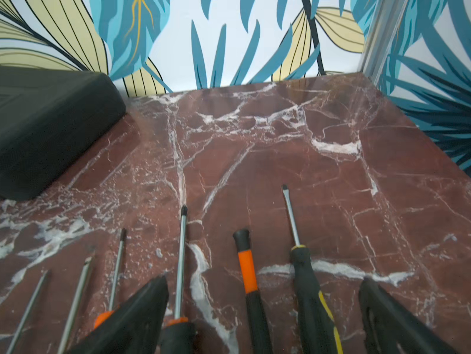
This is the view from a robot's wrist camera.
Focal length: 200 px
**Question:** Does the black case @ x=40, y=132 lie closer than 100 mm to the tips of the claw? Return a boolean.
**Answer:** false

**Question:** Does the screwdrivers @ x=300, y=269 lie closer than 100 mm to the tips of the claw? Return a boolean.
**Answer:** true

